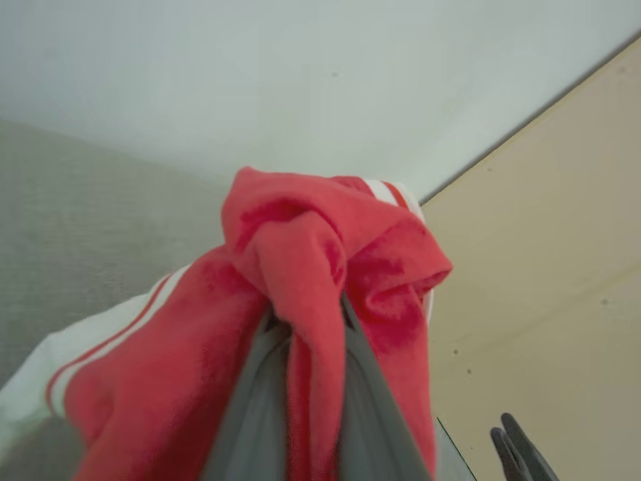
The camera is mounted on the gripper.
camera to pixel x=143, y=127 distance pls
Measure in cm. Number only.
44.8

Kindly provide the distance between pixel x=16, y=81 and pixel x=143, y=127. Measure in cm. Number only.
15.1

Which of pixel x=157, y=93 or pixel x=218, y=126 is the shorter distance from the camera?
pixel x=157, y=93

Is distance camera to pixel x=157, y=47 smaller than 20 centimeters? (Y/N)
N

